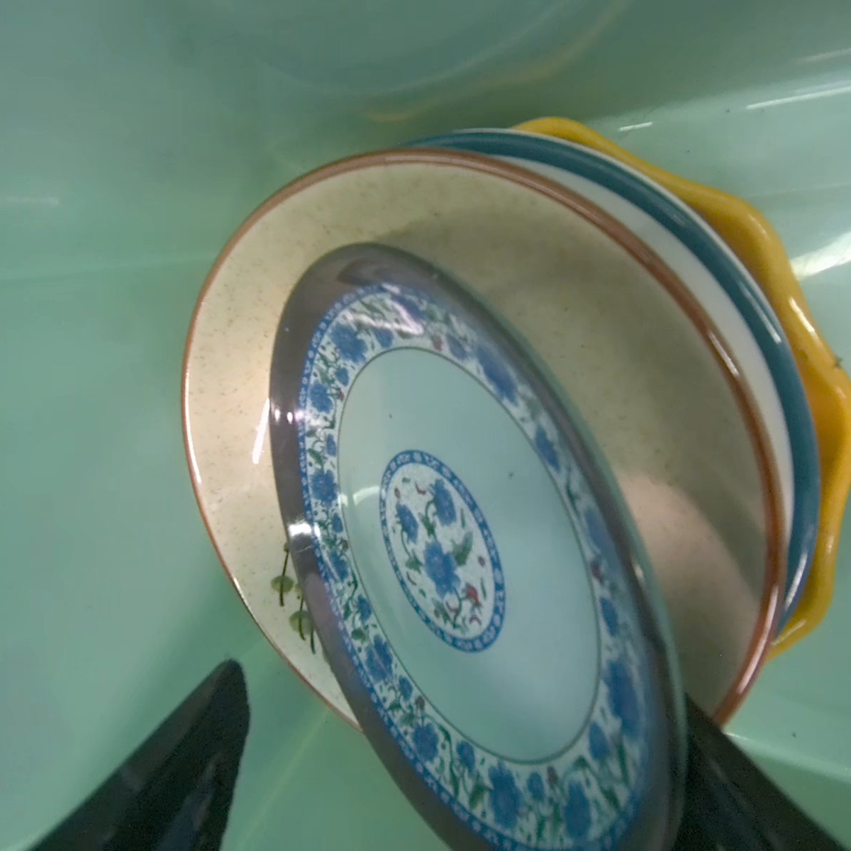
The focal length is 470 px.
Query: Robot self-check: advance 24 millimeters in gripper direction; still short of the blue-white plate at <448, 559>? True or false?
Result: true
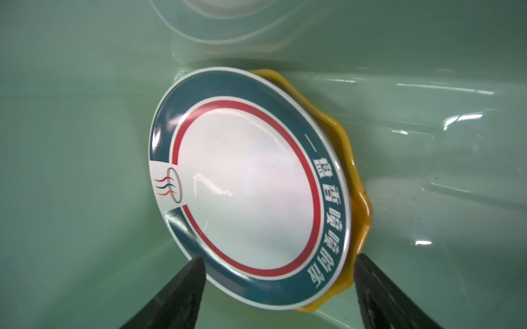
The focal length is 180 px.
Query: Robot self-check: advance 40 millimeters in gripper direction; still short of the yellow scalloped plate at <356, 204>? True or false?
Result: false
